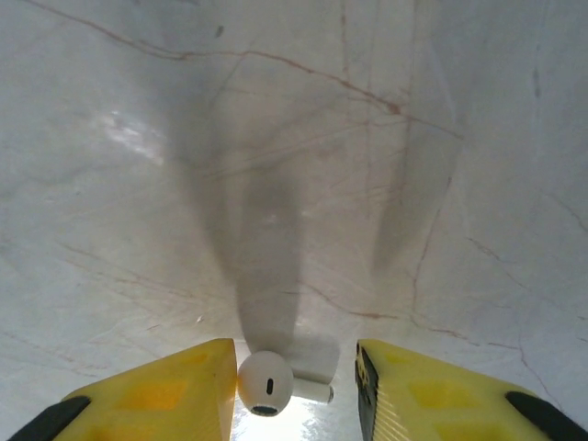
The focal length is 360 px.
> So how far away from us is the surface at (60, 140) in this picture?
6.6 centimeters from the camera.
> So how far away from us is the surface at (493, 351) in this picture?
10.2 centimeters from the camera.
> So how far away from us is the surface at (168, 165) in this picture?
6.8 centimeters from the camera.
> So how far away from us is the surface at (372, 209) in this picture?
7.4 centimeters from the camera.
